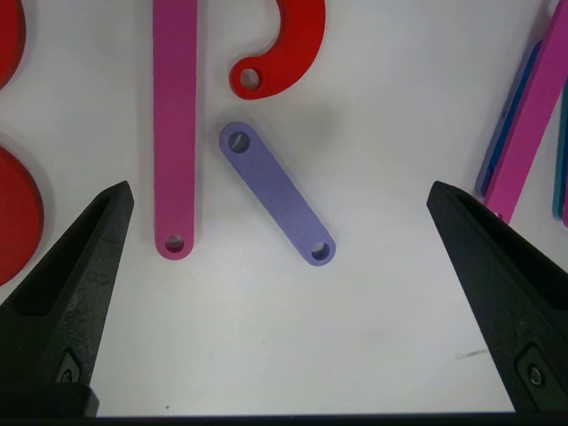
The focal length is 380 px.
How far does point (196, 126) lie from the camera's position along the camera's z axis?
173mm

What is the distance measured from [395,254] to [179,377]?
0.139 meters

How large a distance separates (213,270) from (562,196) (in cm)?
21.3

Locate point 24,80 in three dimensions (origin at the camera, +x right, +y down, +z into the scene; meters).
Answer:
(-0.107, -0.055, 0.147)

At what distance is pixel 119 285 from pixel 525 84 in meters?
0.233

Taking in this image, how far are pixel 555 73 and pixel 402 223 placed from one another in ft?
0.357

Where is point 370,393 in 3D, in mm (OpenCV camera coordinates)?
(54, 114, 246)

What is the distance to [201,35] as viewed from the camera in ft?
0.537

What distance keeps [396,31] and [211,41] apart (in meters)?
0.090

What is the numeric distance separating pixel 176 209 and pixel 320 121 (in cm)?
8.2

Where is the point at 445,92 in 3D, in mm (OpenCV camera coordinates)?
(84, -63, 206)

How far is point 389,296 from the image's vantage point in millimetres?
231

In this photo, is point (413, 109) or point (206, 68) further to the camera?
point (413, 109)

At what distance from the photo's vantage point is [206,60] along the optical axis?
0.167 m

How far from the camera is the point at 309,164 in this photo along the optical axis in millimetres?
194

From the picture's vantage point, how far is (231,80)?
0.168 meters

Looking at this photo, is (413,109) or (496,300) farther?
(413,109)

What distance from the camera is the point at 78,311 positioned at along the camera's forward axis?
0.257 ft

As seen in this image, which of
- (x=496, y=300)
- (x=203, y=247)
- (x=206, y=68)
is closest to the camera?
(x=496, y=300)

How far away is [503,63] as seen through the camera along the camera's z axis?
0.693 feet

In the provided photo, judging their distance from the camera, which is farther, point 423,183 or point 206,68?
point 423,183

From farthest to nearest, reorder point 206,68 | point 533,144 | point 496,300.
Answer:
point 533,144 > point 206,68 > point 496,300

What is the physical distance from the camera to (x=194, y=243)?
0.187 meters
